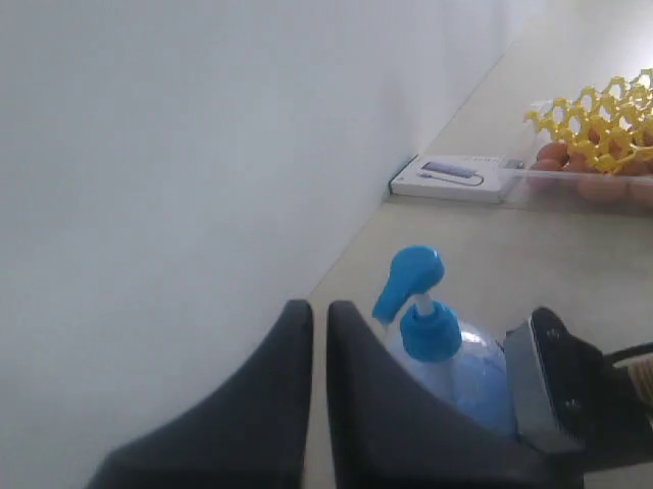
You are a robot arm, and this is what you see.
Using depth, how far is the surface at (352, 209) from the white flat box located at (448, 174)? Measure in inches. Answer in a sentence.
The Euclidean distance from the surface at (352, 209) to the white flat box located at (448, 174) measures 7.8 inches.
Seen from the camera, which is farther off, the surface at (116, 166) or the white flat box located at (448, 174)? Answer in a sentence.
In terms of distance to the camera, between the surface at (116, 166) and the white flat box located at (448, 174) the larger belongs to the white flat box located at (448, 174).
Which is further into the scene, the surface at (109, 301) or the surface at (621, 231)? Answer in a sentence.
Between the surface at (109, 301) and the surface at (621, 231), the one lying at greater depth is the surface at (621, 231).
Report the depth value at the surface at (496, 56). Measure in inches. Answer in a sentence.
From the viewpoint of this photo, the surface at (496, 56) is 47.5 inches away.
